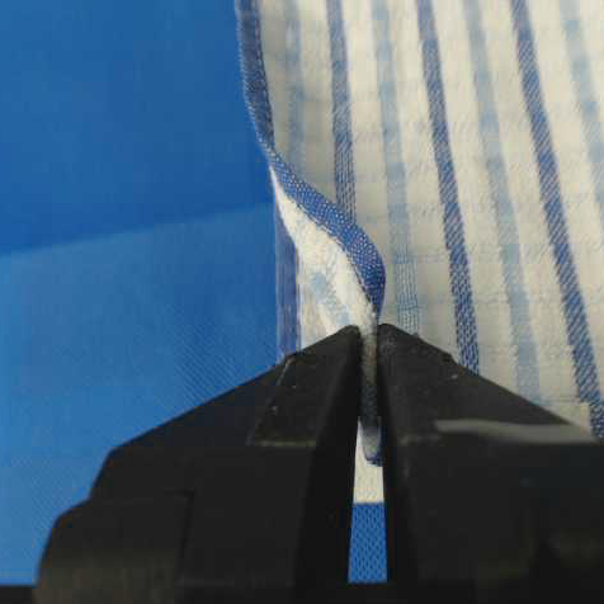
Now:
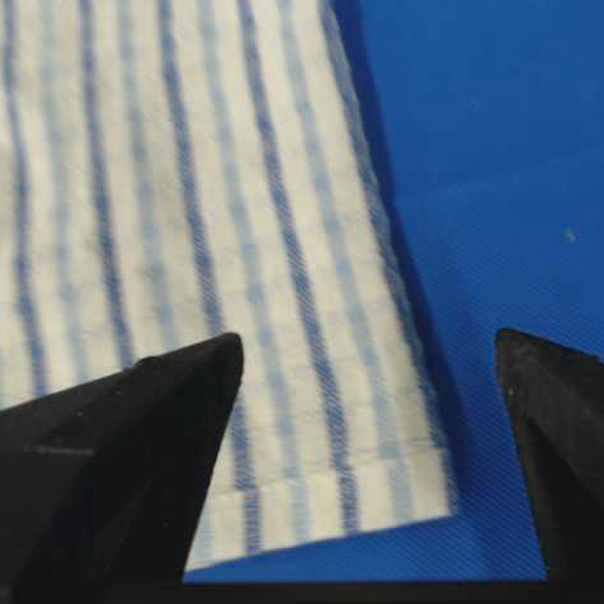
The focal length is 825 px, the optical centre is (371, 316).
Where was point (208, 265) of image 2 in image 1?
[551, 163]
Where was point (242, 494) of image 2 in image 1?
[589, 406]
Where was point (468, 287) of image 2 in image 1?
out of view
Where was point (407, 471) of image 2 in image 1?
out of view
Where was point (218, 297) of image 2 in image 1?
[563, 198]
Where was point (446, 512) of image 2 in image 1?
out of view
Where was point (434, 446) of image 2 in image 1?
out of view
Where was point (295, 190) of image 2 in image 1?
out of view
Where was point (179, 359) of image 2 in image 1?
on the gripper
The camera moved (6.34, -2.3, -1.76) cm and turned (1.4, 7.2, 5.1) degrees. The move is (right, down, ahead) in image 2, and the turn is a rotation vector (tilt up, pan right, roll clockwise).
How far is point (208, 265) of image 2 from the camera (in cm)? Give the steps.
Same point in image 1: (551, 163)
Lens distortion: small
Corrected for the turn = (551, 163) rotated by (-1.4, -7.2, -5.1) degrees = (431, 176)
Parallax in x = 431 - 208 = 223 px
Pixels from centre = 431 - 371 = 60 px
Depth = (focal length * move right - pixels from centre * move ahead) / parallax = (825 * 6.34 - 60 * (-1.76)) / 223 = (5230.5 - (-105.6)) / 223 = 5336.1 / 223 = 23.9 cm
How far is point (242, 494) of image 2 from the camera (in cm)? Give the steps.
Same point in image 1: (589, 406)
Lens distortion: small
Corrected for the turn = (589, 406) rotated by (-1.4, -7.2, -5.1) degrees = (489, 409)
Parallax in x = 489 - 242 = 247 px
Pixels from centre = 489 - 371 = 118 px
Depth = (focal length * move right - pixels from centre * move ahead) / parallax = (825 * 6.34 - 118 * (-1.76)) / 247 = (5230.5 - (-207.68)) / 247 = 5438.18 / 247 = 22.0 cm
